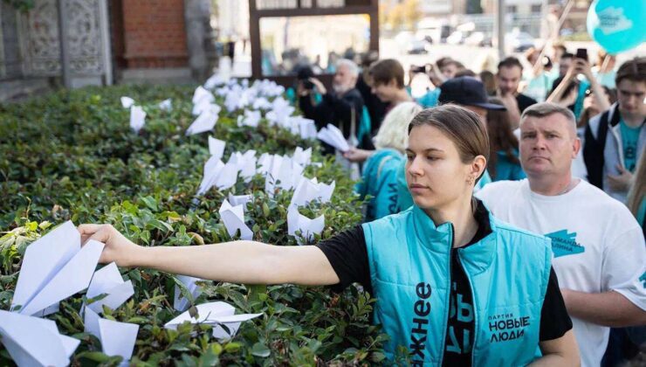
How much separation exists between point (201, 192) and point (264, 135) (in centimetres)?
254

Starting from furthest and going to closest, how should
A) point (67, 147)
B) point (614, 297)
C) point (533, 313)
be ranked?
point (67, 147) > point (614, 297) > point (533, 313)

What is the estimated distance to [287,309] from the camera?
7.34 feet

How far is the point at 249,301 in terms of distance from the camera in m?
2.24

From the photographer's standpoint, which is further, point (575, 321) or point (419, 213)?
point (575, 321)

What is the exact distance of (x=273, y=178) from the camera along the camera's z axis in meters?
3.79

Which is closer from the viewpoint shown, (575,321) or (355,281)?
(355,281)

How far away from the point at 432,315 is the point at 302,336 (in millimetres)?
492

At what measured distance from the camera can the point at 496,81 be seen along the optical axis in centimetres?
860

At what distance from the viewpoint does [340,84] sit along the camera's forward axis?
9.36m

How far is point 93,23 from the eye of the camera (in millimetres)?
15859

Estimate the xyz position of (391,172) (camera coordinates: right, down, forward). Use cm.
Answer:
(40, -6, 462)

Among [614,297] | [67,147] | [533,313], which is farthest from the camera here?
[67,147]

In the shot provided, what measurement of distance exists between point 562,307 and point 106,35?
1498cm

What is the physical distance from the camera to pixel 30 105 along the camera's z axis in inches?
336

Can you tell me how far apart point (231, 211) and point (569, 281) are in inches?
60.1

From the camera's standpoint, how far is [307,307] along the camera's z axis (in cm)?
253

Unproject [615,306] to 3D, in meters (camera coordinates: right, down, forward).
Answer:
(1.21, 0.51, 3.26)

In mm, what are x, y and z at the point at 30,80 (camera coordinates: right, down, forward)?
(-5726, -2011, 15375)

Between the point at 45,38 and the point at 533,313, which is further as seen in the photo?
the point at 45,38

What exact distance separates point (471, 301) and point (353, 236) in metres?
0.42

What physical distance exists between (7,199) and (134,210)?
50.5 inches

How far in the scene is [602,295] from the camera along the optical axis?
3277 millimetres
